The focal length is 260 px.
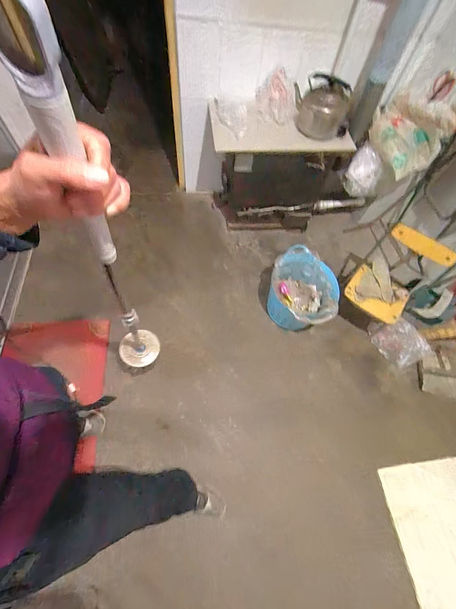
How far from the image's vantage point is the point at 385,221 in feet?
6.00

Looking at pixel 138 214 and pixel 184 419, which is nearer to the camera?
pixel 184 419

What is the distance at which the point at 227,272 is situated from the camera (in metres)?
1.72

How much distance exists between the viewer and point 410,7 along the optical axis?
1148 mm

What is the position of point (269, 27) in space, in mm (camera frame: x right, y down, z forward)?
(169, -1122, 1061)

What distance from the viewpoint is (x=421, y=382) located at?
4.523ft

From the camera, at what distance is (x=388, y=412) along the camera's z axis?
53.99 inches

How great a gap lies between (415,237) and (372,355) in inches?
26.14

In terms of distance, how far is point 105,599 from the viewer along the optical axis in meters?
0.96

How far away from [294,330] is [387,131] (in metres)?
1.09

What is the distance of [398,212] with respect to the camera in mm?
1732

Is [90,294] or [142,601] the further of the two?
[90,294]

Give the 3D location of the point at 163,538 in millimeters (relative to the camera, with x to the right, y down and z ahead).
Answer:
(-266, 962, 1078)

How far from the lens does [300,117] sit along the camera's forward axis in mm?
1246

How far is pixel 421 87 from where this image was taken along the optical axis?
4.613 feet

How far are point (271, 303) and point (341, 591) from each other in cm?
123.2

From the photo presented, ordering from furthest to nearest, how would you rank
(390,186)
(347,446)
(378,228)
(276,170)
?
(378,228) → (390,186) → (276,170) → (347,446)

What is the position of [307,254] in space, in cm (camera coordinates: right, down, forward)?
(42.1, -26.4, 138.9)

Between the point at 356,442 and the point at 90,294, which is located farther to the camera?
the point at 90,294

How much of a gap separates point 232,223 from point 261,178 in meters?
0.43

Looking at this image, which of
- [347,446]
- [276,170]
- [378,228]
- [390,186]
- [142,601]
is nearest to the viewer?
[142,601]

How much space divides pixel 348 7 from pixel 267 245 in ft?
3.92

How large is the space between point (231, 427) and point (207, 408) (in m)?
0.15
